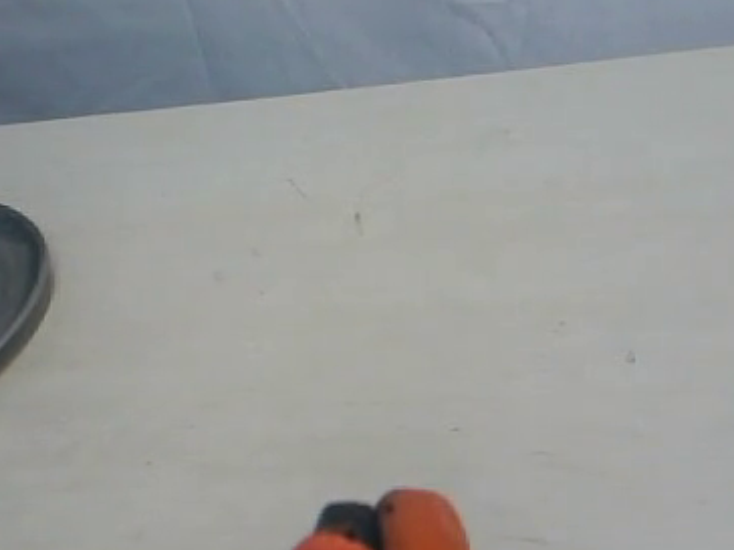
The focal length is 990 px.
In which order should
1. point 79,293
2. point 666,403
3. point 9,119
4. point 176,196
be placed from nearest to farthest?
point 666,403 → point 79,293 → point 176,196 → point 9,119

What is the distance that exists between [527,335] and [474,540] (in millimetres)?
113

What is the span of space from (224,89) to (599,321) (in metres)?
0.46

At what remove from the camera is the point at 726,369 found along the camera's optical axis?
0.38 m

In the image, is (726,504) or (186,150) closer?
(726,504)

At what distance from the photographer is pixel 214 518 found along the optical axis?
356 millimetres

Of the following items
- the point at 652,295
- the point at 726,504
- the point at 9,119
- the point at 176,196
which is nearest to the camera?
the point at 726,504

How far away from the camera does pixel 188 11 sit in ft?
2.46

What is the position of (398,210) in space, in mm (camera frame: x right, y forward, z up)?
(16, 521, 34)

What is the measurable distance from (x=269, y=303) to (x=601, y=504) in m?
0.19

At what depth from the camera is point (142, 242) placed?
53.6 cm

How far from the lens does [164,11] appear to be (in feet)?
2.47

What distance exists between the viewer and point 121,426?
409 mm

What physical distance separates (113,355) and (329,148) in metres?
0.20

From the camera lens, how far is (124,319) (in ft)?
1.56

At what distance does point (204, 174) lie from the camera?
593mm

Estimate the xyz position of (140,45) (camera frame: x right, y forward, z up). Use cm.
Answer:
(-17.4, 77.4, 17.7)

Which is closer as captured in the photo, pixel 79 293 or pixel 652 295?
pixel 652 295

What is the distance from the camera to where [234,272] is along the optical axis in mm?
496

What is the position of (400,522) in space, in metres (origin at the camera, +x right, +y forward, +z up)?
(0.004, 0.109, -0.028)

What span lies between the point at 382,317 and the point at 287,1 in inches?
14.63

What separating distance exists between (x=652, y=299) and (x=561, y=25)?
0.35 meters

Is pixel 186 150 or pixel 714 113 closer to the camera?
pixel 714 113
